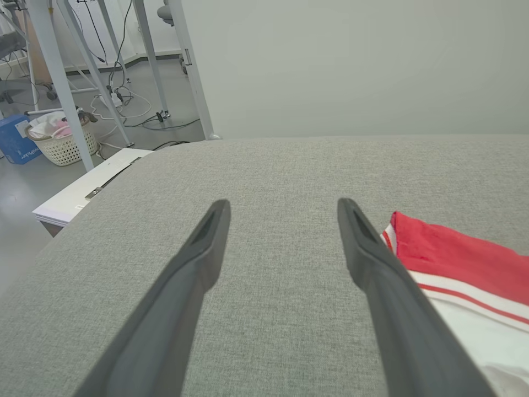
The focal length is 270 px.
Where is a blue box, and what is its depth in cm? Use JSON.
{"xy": [7, 130], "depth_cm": 124.2}
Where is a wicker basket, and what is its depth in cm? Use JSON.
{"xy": [59, 149], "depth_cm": 119.2}
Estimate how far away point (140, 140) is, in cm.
139.7
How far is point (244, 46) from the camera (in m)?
0.58
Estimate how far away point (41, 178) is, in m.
1.22
